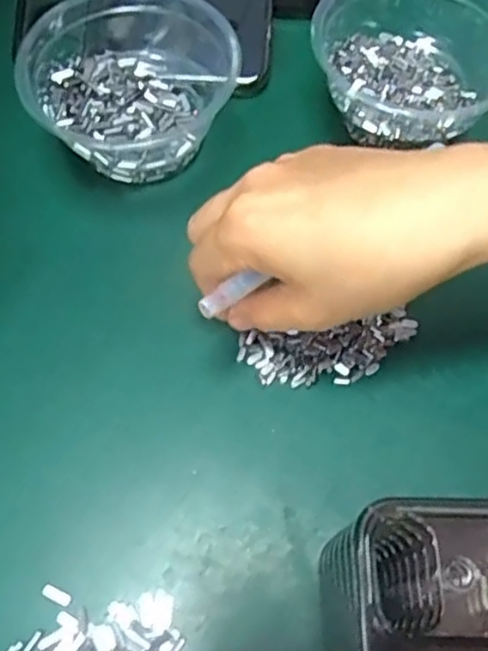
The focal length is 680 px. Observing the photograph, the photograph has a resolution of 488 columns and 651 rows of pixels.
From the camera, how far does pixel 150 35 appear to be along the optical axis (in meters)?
0.383

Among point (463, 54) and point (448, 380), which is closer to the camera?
point (448, 380)

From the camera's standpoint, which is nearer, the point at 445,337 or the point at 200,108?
the point at 445,337

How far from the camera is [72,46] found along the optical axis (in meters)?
0.383

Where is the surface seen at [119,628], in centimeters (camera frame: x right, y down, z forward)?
(-4.9, 12.0, 26.8)

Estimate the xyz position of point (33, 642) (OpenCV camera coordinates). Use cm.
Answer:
(-8.4, 12.7, 26.9)

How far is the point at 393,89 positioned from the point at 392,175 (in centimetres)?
14.9

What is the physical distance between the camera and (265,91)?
0.413 metres

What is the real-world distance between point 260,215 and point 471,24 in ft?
0.706

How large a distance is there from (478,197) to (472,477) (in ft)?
0.440

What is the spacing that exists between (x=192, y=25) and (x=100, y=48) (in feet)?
0.180

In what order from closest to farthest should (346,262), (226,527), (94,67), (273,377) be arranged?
(346,262) → (226,527) → (273,377) → (94,67)

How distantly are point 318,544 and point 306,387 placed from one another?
0.072m

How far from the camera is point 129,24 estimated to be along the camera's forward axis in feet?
1.250

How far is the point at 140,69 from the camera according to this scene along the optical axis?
392 mm

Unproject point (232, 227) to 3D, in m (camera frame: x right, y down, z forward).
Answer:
(-0.004, -0.038, 0.264)

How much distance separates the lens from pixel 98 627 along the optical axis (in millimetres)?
269

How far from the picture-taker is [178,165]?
376 millimetres

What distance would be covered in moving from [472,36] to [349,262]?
0.213m

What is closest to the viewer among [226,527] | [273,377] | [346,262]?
[346,262]

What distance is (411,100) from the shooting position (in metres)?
0.379

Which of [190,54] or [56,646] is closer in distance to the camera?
[56,646]

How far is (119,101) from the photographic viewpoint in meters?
0.376
